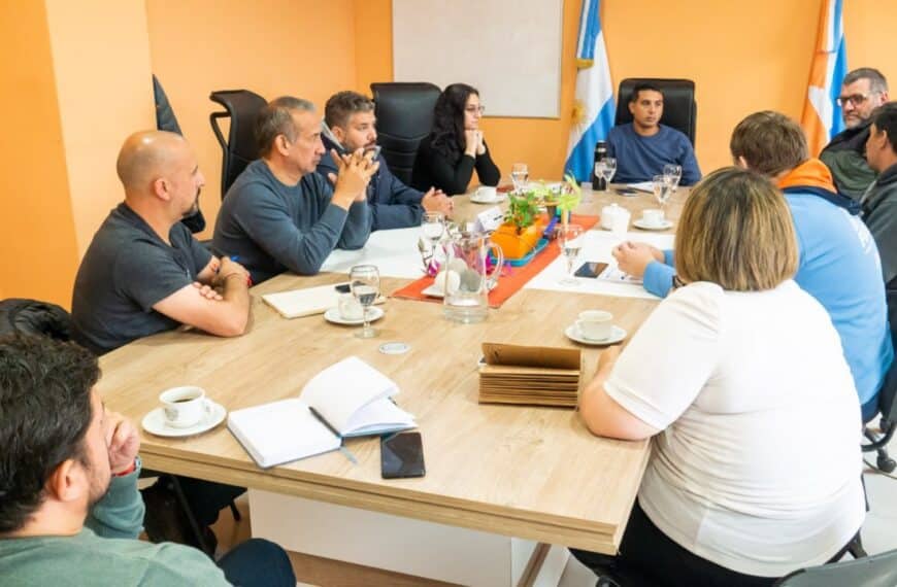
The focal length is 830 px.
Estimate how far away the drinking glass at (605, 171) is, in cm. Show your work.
Edges: (606, 157), (604, 190)
True span parallel to the image plane ≈ 15.5 cm
Apparent span = √((606 − 604)² + (190 − 157)²) = 33 px
Depth = focal length × true span ÷ apparent span = 830 × 15.5 ÷ 33 = 389.8 cm
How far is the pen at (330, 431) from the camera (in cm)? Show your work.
Edges: (308, 406), (356, 464)
True span parallel to the image plane ≈ 13.6 cm
Apparent span = √((356 − 308)² + (464 − 406)²) = 75 px
Depth = focal length × true span ÷ apparent span = 830 × 13.6 ÷ 75 = 150.5 cm
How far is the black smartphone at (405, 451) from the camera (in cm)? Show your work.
Edges: (403, 430), (403, 479)
True span parallel to the image plane ≈ 8.4 cm
Apparent span = 479 − 430 = 49 px
Depth = focal length × true span ÷ apparent span = 830 × 8.4 ÷ 49 = 142.3 cm
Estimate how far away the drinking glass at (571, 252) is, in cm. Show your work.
Edges: (573, 224), (563, 280)
True span parallel to the image plane ≈ 16.9 cm
Apparent span = √((573 − 563)² + (280 − 224)²) = 57 px
Depth = focal length × true span ÷ apparent span = 830 × 16.9 ÷ 57 = 246.1 cm
